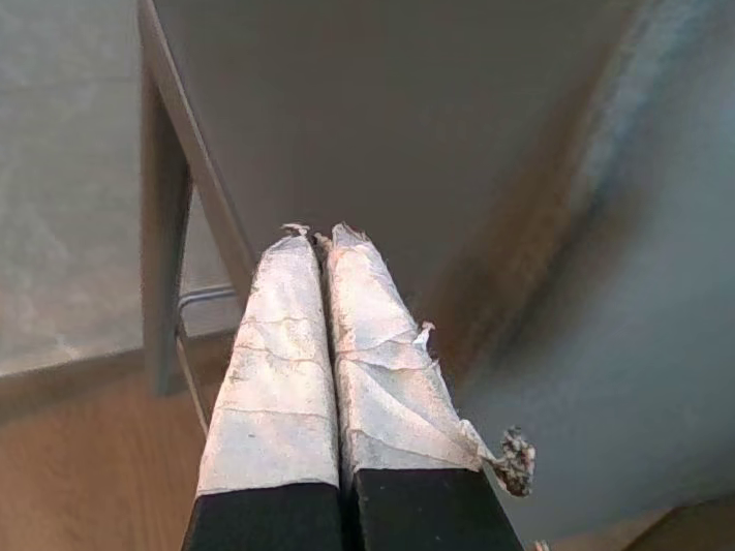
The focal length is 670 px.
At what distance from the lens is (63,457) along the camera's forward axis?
76.4 centimetres

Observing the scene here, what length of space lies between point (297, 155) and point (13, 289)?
705 mm

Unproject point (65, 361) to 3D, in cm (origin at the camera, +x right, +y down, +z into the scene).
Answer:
(-40.2, 11.5, 84.1)

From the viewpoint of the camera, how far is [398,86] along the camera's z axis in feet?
1.376

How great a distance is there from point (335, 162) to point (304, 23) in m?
0.138

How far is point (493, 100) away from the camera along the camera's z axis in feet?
1.408

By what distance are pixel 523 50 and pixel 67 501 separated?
669 millimetres

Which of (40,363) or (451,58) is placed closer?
(451,58)

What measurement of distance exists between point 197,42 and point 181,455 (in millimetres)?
561

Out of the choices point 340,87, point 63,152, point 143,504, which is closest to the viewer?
point 340,87

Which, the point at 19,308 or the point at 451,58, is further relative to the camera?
the point at 19,308

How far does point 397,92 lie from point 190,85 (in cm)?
12.5

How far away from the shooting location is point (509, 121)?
419 mm

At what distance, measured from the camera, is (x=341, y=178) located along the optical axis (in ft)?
1.162

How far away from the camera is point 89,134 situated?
1.119m

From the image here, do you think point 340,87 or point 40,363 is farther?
point 40,363

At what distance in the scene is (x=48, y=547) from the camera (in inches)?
27.41

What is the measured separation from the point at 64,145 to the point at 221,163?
2.900 ft

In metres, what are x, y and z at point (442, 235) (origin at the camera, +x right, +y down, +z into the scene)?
(0.036, -0.020, 0.341)

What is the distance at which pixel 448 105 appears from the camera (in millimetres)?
417

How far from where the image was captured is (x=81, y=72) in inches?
47.94

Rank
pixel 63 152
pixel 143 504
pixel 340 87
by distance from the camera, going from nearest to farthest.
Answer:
pixel 340 87, pixel 143 504, pixel 63 152

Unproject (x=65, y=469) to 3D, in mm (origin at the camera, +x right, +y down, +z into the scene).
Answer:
(-362, 235, 754)
